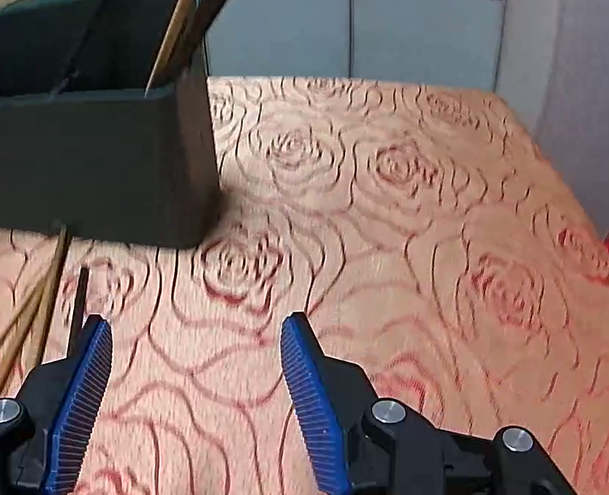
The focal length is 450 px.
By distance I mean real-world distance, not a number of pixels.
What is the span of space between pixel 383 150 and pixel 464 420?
25.0 centimetres

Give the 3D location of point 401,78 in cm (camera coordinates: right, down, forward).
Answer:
(25.6, -40.8, 105.2)

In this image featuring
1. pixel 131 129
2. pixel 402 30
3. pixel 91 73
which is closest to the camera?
pixel 131 129

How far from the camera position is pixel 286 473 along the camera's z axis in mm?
186

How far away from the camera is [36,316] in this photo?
9.39 inches

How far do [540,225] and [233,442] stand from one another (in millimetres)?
272

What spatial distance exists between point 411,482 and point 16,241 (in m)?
0.33

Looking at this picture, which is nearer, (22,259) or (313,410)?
(313,410)

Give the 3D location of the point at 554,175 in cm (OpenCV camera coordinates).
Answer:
(23.9, -6.0, 37.2)

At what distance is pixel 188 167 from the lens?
0.26 meters

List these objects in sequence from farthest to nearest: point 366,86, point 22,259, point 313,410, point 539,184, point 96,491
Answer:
point 366,86 > point 539,184 > point 22,259 > point 96,491 > point 313,410

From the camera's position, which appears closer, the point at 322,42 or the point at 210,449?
the point at 210,449

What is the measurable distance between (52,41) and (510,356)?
33.7cm

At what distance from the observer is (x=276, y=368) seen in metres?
0.23

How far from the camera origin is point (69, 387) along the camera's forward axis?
0.08 m

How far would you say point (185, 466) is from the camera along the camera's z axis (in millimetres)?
184

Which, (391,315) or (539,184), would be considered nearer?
(391,315)

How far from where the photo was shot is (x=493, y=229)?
316 mm

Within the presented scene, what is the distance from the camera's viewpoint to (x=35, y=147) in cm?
23.7

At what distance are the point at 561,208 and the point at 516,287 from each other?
0.12m

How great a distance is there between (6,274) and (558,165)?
0.98 metres

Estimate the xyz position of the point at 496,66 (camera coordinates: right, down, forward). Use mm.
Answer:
(506, -430, 998)

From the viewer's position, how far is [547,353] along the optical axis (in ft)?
0.78
